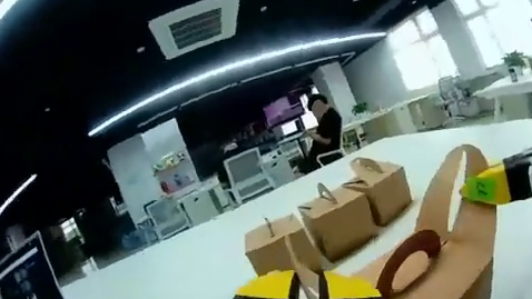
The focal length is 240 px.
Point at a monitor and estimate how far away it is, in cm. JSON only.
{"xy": [286, 108], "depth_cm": 325.9}
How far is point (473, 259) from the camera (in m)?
0.134
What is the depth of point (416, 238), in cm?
14.9
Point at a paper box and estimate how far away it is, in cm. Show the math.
Pixel: (266, 241)
Opposite edges: (245, 247), (312, 242)
Size in the image = sqrt((312 - 245)^2 + (247 - 242)^2) = 67 px
Real size: about 10.2 cm
Distance = focal length * real size / size in the image = 240 * 10.2 / 67 = 36.5 cm
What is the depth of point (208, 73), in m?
3.468
